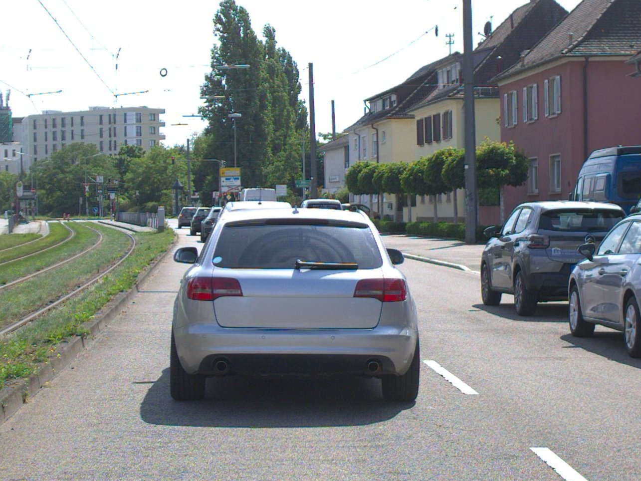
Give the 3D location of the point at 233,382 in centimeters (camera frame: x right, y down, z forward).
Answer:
(-61, 98, 1184)

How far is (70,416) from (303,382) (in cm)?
174

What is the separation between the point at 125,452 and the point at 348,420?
2162 millimetres

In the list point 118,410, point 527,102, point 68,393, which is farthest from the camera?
point 527,102

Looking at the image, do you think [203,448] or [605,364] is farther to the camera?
[605,364]

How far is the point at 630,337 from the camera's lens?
19.9 metres

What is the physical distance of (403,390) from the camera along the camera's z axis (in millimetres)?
12491

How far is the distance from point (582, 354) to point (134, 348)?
4.66 m

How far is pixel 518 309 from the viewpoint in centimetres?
2507

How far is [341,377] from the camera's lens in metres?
11.6

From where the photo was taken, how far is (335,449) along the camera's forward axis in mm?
10685

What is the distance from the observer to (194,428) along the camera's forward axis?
37.4 ft

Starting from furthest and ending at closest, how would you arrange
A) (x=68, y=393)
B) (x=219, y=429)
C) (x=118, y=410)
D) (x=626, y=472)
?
1. (x=68, y=393)
2. (x=118, y=410)
3. (x=219, y=429)
4. (x=626, y=472)

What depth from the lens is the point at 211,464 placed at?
32.8 ft

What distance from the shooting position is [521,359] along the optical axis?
17158mm

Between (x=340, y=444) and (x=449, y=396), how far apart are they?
287cm

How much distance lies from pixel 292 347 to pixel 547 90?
58739 mm

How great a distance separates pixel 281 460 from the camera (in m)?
10.1

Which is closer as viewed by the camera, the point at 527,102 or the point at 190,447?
the point at 190,447

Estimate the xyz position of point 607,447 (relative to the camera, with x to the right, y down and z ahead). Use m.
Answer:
(1.79, 1.28, 10.72)

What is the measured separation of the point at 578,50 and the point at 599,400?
49781mm

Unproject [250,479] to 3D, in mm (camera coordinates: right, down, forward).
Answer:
(-388, 1308, 9434)

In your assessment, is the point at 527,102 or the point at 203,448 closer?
the point at 203,448
